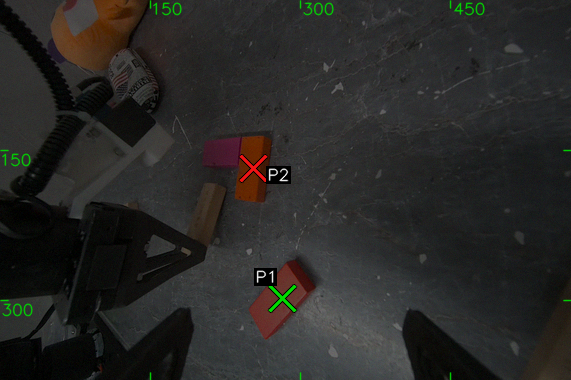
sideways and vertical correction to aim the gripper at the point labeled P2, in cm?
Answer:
left by 4.8, then up by 1.4
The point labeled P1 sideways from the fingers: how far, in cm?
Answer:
left by 1.7
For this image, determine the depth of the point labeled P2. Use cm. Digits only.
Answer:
21.3
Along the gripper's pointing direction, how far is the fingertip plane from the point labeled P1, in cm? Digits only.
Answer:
6.5
